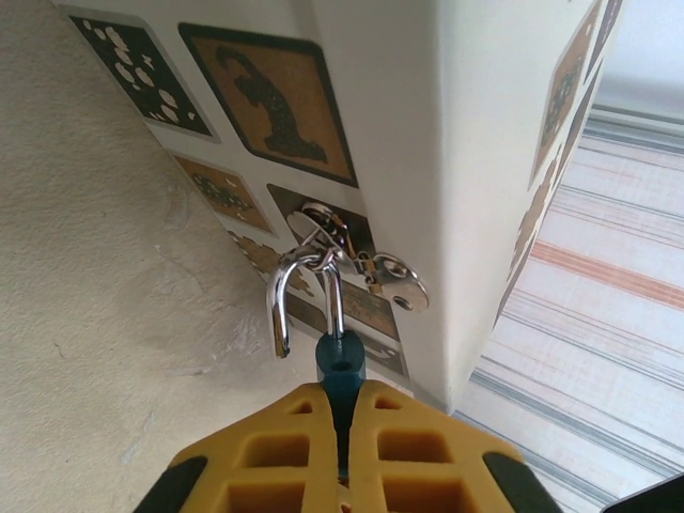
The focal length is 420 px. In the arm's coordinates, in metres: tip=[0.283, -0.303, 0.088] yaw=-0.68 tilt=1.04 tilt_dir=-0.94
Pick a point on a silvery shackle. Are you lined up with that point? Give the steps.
Silvery shackle: pixel (333, 300)
Going straight down, the gripper lands at: (138, 291)
Error right in the picture ≈ 0.011 m
Error up in the picture ≈ 0.019 m, ignoring height (the point only appears below the landing spot because of the viewpoint)
Picture right, in the arm's axes = (cos(yaw), sin(yaw)) = (cos(-0.68), sin(-0.68)) = (0.778, -0.629)
Picture up, in the arm's axes = (-sin(yaw), cos(yaw)) = (0.629, 0.778)
Move = error right * picture right + error up * picture up = 0.011 * (0.778, -0.629) + 0.019 * (0.629, 0.778) = (0.021, 0.008) m
Target = tip + move = (0.283, -0.303) + (0.021, 0.008) = (0.304, -0.295) m
Distance to move = sqrt(0.021^2 + 0.008^2) = 0.022 m
Lined up (within 0.02 m)? 0.022 >= 0.02, so no
